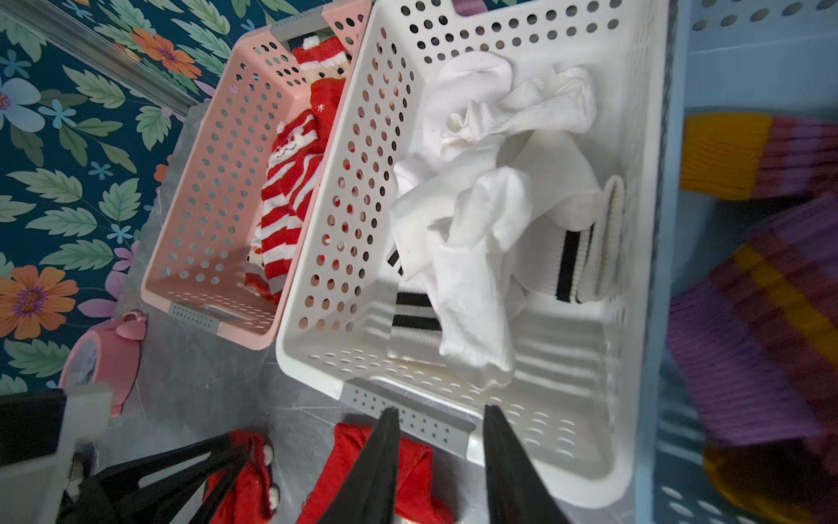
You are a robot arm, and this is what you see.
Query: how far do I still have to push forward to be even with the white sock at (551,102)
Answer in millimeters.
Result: 176 millimeters
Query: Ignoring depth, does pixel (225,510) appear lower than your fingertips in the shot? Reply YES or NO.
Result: YES
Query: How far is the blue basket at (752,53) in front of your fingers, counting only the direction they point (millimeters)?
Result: 173 millimeters
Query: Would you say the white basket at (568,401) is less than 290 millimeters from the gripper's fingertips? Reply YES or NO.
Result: YES
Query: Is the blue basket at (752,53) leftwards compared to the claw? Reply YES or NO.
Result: NO
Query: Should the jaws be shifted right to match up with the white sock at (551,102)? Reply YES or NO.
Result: YES
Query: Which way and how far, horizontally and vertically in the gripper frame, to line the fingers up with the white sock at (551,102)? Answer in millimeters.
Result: 85 millimeters to the right / 85 millimeters up
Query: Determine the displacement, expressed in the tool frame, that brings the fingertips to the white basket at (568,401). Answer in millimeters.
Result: 89 millimeters to the right / 79 millimeters down / 72 millimeters forward
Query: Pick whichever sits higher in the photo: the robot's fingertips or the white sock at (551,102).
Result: the white sock at (551,102)
